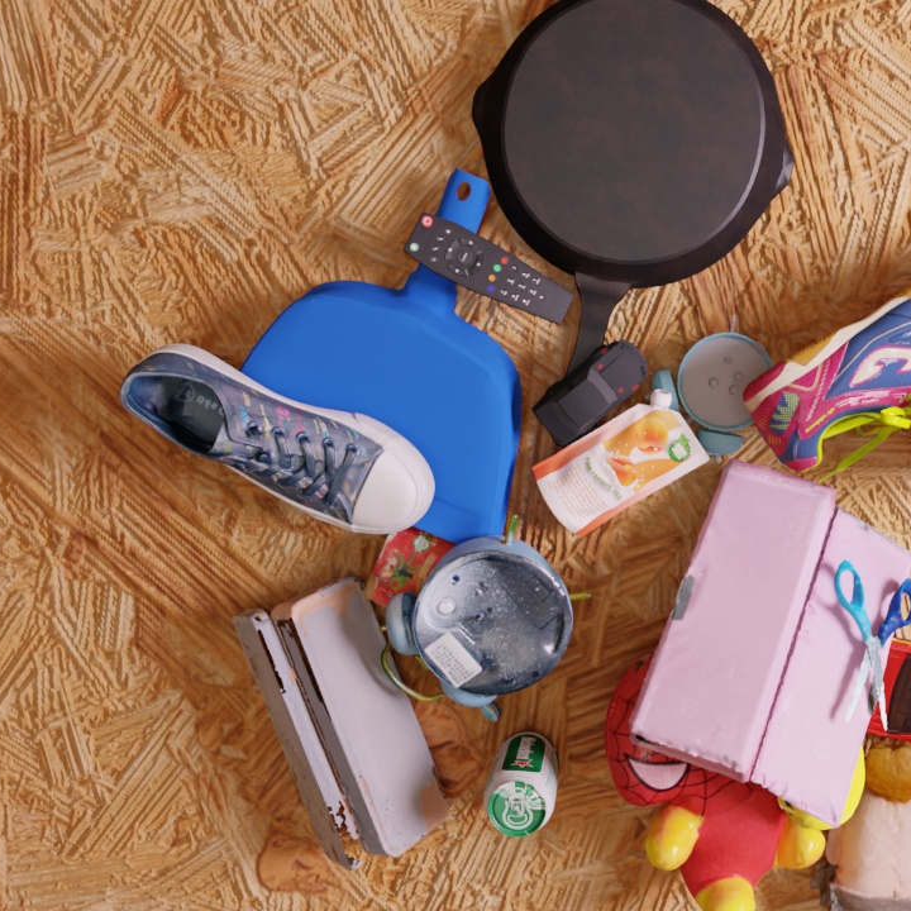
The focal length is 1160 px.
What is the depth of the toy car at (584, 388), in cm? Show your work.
Endpoints: (546, 429), (640, 351)
True span ≈ 9.1 cm
Span in pixels = sqrt((640 - 546)^2 + (429 - 351)^2) = 122 px
Distance = focal length * true span / span in pixels = 1160 * 9.1 / 122 = 86.5 cm
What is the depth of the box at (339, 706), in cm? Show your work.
Endpoints: (298, 598), (400, 855)
True span ≈ 21.8 cm
Span in pixels = sqrt((400 - 298)^2 + (855 - 598)^2) = 277 px
Distance = focal length * true span / span in pixels = 1160 * 21.8 / 277 = 91.3 cm
